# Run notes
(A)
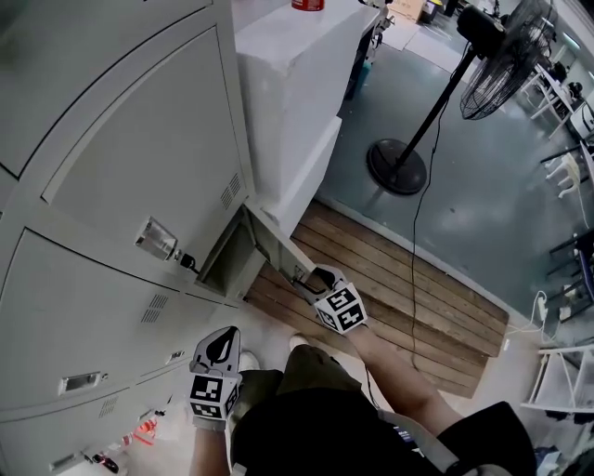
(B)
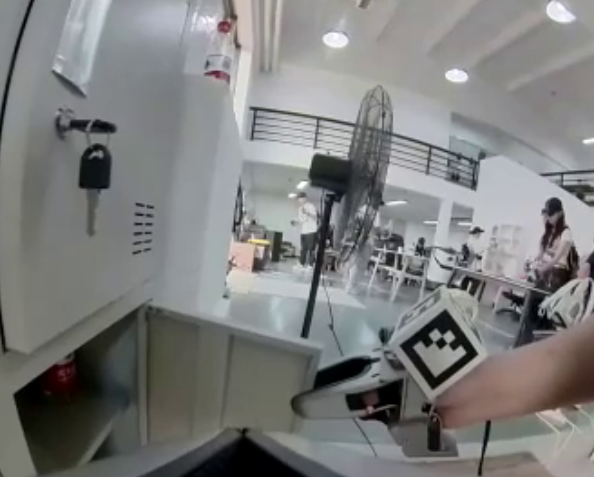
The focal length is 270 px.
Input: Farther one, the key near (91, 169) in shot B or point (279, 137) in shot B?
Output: point (279, 137) in shot B
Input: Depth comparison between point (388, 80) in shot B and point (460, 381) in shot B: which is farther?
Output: point (388, 80) in shot B
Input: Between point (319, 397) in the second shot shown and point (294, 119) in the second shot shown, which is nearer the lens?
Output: point (319, 397) in the second shot shown
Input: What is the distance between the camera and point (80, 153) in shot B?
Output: ~0.15m
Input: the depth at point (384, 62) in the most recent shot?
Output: ~5.38m
